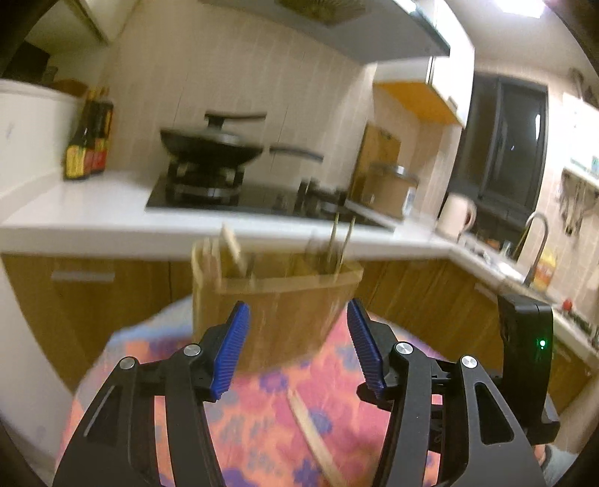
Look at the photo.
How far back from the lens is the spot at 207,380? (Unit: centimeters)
6.6 centimeters

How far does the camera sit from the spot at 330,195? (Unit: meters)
0.784 meters

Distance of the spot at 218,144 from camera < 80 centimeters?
Yep

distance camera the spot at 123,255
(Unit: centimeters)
28.6 centimeters

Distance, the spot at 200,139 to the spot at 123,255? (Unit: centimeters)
30.5 centimeters

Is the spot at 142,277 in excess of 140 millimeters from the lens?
Yep

